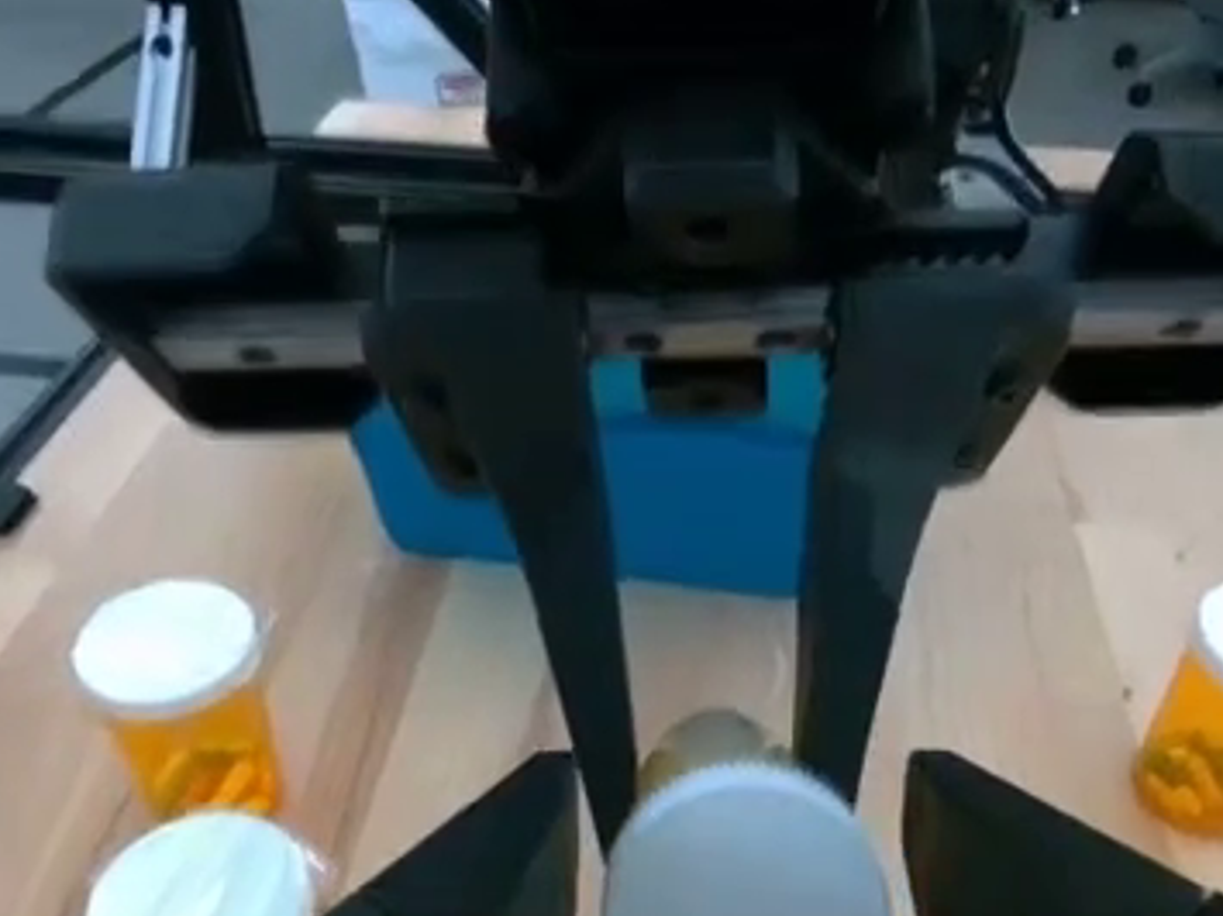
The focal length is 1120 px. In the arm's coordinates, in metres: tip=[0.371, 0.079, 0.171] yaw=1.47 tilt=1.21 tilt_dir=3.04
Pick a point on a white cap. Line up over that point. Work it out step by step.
White cap: pixel (745, 883)
Spot straight below the gripper: (740, 793)
Error right in the image ≈ 0.000 m
Error up in the image ≈ -0.011 m
Image right, in the arm's axes = (cos(yaw), sin(yaw)) = (cos(1.47), sin(1.47)) = (0.101, 0.995)
Image up, in the arm's axes = (-sin(yaw), cos(yaw)) = (-0.995, 0.101)
Move = error right × image right + error up × image up = 0.000 × (0.101, 0.995) + (-0.011) × (-0.995, 0.101) = (0.011, -0.001) m
New position = tip + move = (0.371, 0.079) + (0.011, -0.001) = (0.382, 0.078) m
Distance to move = √(0.011² + (-0.001)²) = 0.011 m
Lined up already (within 0.02 m)? 0.011 < 0.02, so yes
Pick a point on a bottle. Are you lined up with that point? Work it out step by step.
Bottle: pixel (170, 645)
Spot straight below the gripper: (740, 793)
Error right in the image ≈ -0.127 m
Error up in the image ≈ 0.136 m
Image right, in the arm's axes = (cos(yaw), sin(yaw)) = (cos(1.47), sin(1.47)) = (0.101, 0.995)
Image up, in the arm's axes = (-sin(yaw), cos(yaw)) = (-0.995, 0.101)
Move = error right × image right + error up × image up = -0.127 × (0.101, 0.995) + 0.136 × (-0.995, 0.101) = (-0.148, -0.113) m
New position = tip + move = (0.371, 0.079) + (-0.148, -0.113) = (0.223, -0.034) m
Distance to move = √((-0.148)² + (-0.113)²) = 0.186 m
Lined up (within 0.02 m)? 0.186 ≥ 0.02, so no
